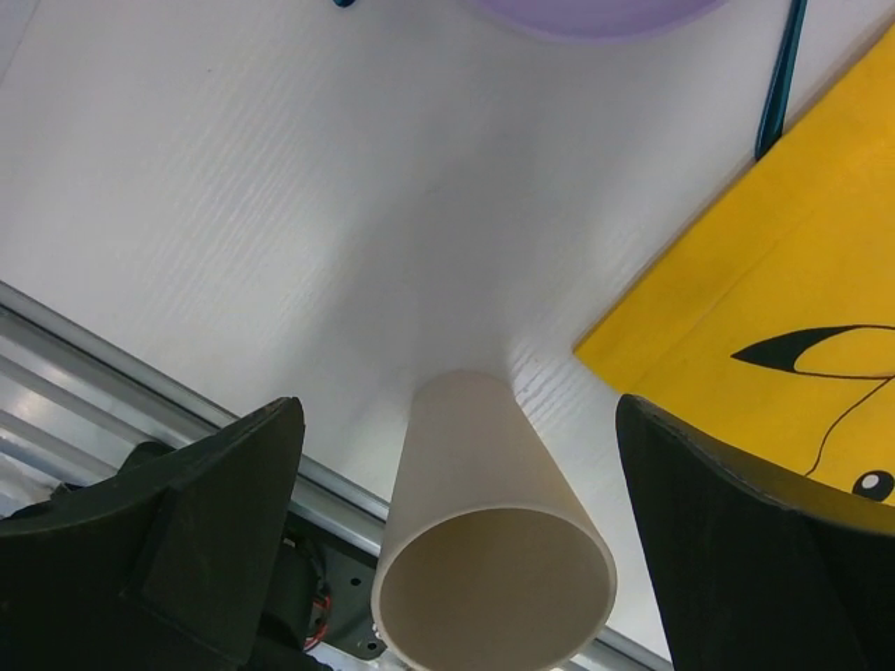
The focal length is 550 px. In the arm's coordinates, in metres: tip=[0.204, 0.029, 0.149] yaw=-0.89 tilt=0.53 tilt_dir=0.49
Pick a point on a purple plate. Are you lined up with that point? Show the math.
Purple plate: at (554, 20)
Where the gripper would land: (432, 280)
Error right in the picture: about 0.057 m
Error up in the picture: about 0.116 m
Picture right, in the arm's axes = (cos(yaw), sin(yaw)) = (cos(-0.89), sin(-0.89)) = (0.629, -0.777)
Picture up, in the arm's axes = (-sin(yaw), cos(yaw)) = (0.777, 0.629)
Move = error right * picture right + error up * picture up = 0.057 * (0.629, -0.777) + 0.116 * (0.777, 0.629) = (0.126, 0.029) m
New position = tip + move = (0.204, 0.029) + (0.126, 0.029) = (0.330, 0.058) m
Length of the move = sqrt(0.126^2 + 0.029^2) = 0.129 m
Lined up (within 0.02 m)? 0.129 >= 0.02, so no
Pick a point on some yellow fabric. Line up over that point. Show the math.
Yellow fabric: at (790, 255)
Where the gripper would land: (432, 280)
Error right in the picture: about 0.187 m
Error up in the picture: about 0.009 m
Picture right, in the arm's axes = (cos(yaw), sin(yaw)) = (cos(-0.89), sin(-0.89)) = (0.629, -0.777)
Picture up, in the arm's axes = (-sin(yaw), cos(yaw)) = (0.777, 0.629)
Move = error right * picture right + error up * picture up = 0.187 * (0.629, -0.777) + 0.009 * (0.777, 0.629) = (0.125, -0.140) m
New position = tip + move = (0.204, 0.029) + (0.125, -0.140) = (0.329, -0.111) m
Length of the move = sqrt(0.125^2 + (-0.140)^2) = 0.188 m
Lined up before the move (within 0.02 m)? 0.188 >= 0.02, so no
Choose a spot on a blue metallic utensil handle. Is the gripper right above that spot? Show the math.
Blue metallic utensil handle: at (778, 94)
Where the gripper would land: (432, 280)
Error right in the picture: about 0.165 m
Error up in the picture: about 0.086 m
Picture right, in the arm's axes = (cos(yaw), sin(yaw)) = (cos(-0.89), sin(-0.89)) = (0.629, -0.777)
Picture up, in the arm's axes = (-sin(yaw), cos(yaw)) = (0.777, 0.629)
Move = error right * picture right + error up * picture up = 0.165 * (0.629, -0.777) + 0.086 * (0.777, 0.629) = (0.171, -0.074) m
New position = tip + move = (0.204, 0.029) + (0.171, -0.074) = (0.375, -0.045) m
Length of the move = sqrt(0.171^2 + (-0.074)^2) = 0.186 m
Lined up (within 0.02 m)? 0.186 >= 0.02, so no
